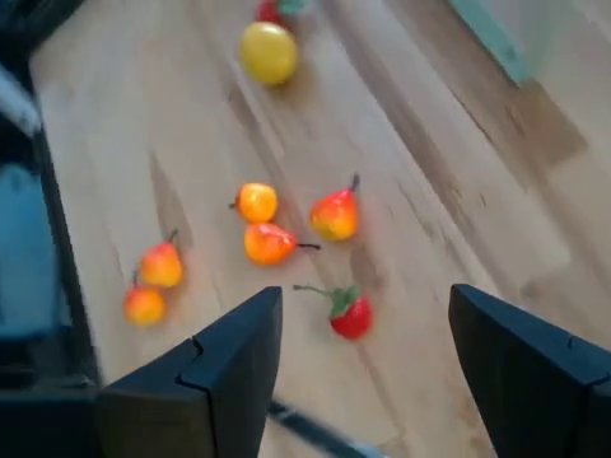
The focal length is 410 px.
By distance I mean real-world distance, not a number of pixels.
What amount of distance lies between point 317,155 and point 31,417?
0.923 feet

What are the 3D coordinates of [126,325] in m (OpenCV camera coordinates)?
(-0.152, 0.082, 0.361)

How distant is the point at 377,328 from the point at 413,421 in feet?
0.190

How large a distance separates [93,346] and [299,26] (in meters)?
0.328

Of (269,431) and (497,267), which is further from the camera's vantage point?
(269,431)

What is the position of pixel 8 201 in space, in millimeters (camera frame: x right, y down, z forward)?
(-348, -32, 504)

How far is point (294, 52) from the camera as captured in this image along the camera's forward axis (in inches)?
12.30

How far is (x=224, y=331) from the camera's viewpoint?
78 millimetres

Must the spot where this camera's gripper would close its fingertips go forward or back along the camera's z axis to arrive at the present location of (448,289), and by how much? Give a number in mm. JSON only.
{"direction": "forward", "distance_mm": 137}

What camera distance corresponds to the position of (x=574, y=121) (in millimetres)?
229

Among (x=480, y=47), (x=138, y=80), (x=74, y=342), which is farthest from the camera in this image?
(x=138, y=80)

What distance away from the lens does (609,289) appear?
20.7 centimetres

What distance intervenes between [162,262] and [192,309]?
0.144 ft

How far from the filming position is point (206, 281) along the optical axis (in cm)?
33.0

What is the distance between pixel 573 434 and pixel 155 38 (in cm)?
46.3

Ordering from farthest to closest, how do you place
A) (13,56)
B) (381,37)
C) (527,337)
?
(13,56) → (381,37) → (527,337)

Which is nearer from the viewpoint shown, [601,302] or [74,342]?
[601,302]

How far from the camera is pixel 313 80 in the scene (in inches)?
12.61

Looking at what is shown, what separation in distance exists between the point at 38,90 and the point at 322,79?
0.374 metres

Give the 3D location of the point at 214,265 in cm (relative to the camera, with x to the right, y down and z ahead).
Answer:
(-7.1, 2.9, 33.0)

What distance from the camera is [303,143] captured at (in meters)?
0.314

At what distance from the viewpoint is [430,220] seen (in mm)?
258

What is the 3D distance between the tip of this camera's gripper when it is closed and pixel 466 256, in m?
0.157

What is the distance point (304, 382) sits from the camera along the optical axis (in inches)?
10.88

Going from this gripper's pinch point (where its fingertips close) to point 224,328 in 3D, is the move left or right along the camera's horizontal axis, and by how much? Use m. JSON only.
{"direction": "left", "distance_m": 0.033}

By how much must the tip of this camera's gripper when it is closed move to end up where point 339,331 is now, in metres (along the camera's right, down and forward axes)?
(0.003, 0.046, 0.150)

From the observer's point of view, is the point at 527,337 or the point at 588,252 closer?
the point at 527,337
